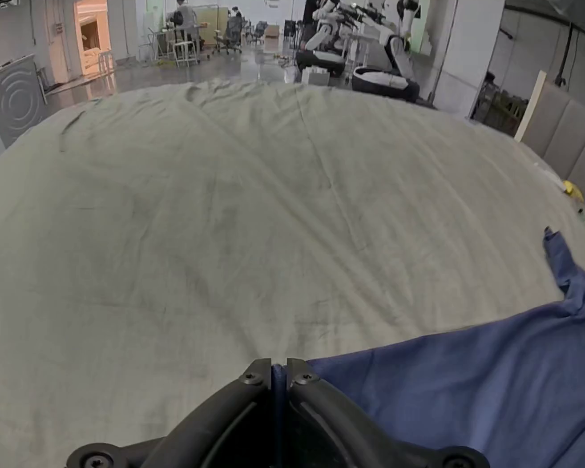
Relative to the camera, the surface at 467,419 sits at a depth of 11.9 centimeters.
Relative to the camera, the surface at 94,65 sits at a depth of 397.7 centimeters.
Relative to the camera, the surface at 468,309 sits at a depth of 19.4 centimeters.
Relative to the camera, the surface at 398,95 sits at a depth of 229.0 centimeters.
